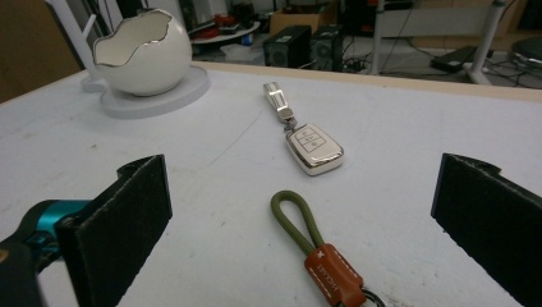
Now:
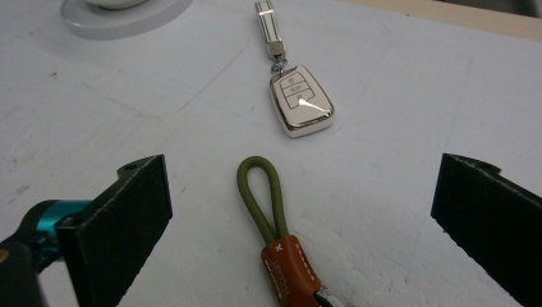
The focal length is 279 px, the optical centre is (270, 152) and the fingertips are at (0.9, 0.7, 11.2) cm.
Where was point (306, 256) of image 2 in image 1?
[346, 259]
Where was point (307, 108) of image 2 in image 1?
[321, 151]
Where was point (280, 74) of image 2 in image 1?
[293, 131]
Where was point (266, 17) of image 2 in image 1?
[275, 94]
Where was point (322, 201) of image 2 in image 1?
[348, 220]
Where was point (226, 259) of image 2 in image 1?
[272, 274]
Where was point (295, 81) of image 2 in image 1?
[308, 133]
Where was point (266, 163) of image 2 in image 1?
[294, 194]
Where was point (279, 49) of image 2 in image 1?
[289, 114]
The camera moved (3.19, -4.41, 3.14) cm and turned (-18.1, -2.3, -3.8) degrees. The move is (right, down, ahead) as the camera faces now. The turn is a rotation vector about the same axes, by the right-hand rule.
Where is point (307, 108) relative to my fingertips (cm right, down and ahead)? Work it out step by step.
Same point in image 1: (321, 151)
Lens distortion: small
Without the rotation = (321, 151) rotated by (18.1, 2.3, 3.8) degrees = (339, 63)
Shift in y = 63 − 108 = -45 px
Pixels from centre = 63 − 152 = -89 px
Depth = (focal length × move down − pixels from centre × move ahead) ÷ shift = (279 × (-4.41) − (-89) × 3.14) ÷ (-45) = (-1230.39 − (-279.46)) ÷ (-45) = -950.93 ÷ (-45) = 21.1 cm
Right of the camera = (x − centre x) × depth ÷ focal length = (307 − 270) × 21.1 ÷ 279 = 2.8 cm
Down from the camera = (y − centre y) × depth ÷ focal length = (108 − 152) × 21.1 ÷ 279 = -3.3 cm
Offset = (right, down, depth) − fingertips = (2.8, -3.3, 21.1) − (0.9, 0.7, 11.2) = (1.9, -4.0, 9.9) cm
Between the fingers? no
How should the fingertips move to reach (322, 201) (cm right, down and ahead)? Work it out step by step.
Same point in image 1: (348, 220)
Lens distortion: small
Without the rotation = (348, 220) rotated by (18.1, 2.3, 3.8) degrees = (356, 136)
Shift in y = 136 − 201 = -65 px
Pixels from centre = 136 − 152 = -16 px
Depth = (focal length × move down − pixels from centre × move ahead) ÷ shift = (279 × (-4.41) − (-16) × 3.14) ÷ (-65) = (-1230.39 − (-50.24)) ÷ (-65) = -1180.15 ÷ (-65) = 18.2 cm
Right of the camera = (x − centre x) × depth ÷ focal length = (322 − 270) × 18.2 ÷ 279 = 3.4 cm
Down from the camera = (y − centre y) × depth ÷ focal length = (201 − 152) × 18.2 ÷ 279 = 3.2 cm
Offset = (right, down, depth) − fingertips = (3.4, 3.2, 18.2) − (0.9, 0.7, 11.2) = (2.5, 2.5, 7.0) cm
Between the fingers? no
